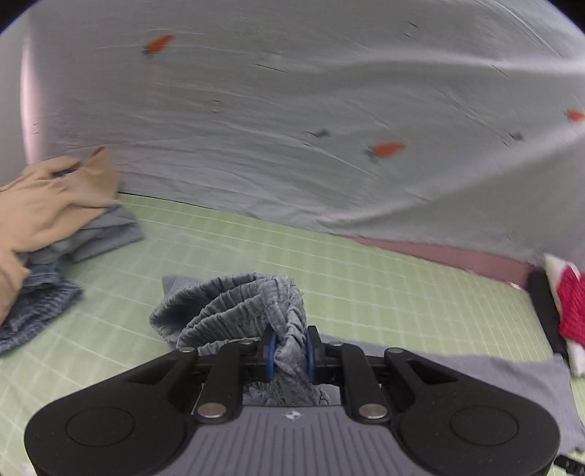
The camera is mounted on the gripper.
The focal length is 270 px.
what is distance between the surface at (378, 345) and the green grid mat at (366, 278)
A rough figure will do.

They're about 14 centimetres apart.

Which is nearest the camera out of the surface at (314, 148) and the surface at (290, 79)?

The surface at (290, 79) is closer to the camera.

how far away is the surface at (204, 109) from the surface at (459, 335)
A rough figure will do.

About 63 centimetres.

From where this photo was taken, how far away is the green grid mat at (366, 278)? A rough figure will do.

It's about 47 centimetres away.

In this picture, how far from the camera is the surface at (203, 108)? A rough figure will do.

44 centimetres from the camera.

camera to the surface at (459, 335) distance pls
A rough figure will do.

I'd estimate 40 centimetres.

